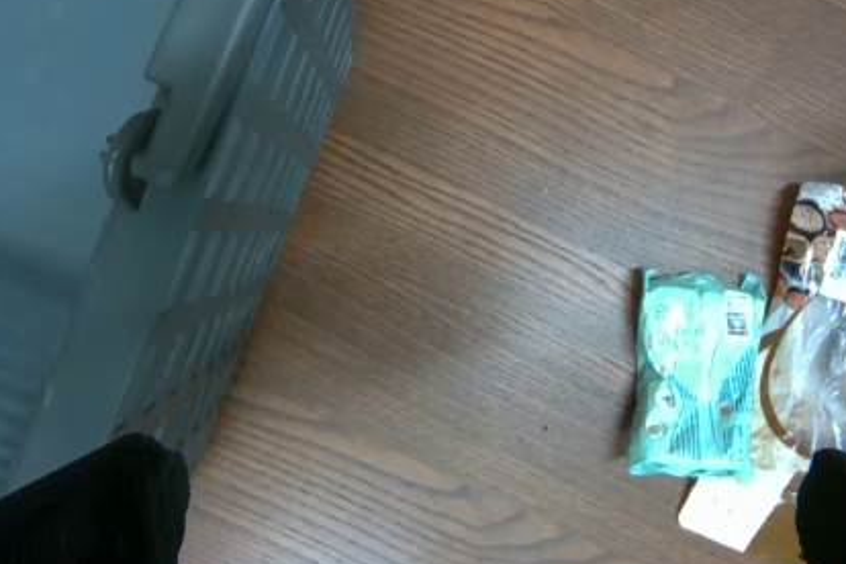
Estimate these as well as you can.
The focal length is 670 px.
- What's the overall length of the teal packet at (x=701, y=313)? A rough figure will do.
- Approximately 0.12 metres.
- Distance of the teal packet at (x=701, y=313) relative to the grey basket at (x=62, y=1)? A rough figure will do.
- Approximately 0.41 metres.
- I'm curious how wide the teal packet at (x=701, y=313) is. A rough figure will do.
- Approximately 0.07 metres.
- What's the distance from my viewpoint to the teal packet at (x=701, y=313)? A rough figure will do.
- Approximately 0.39 metres.
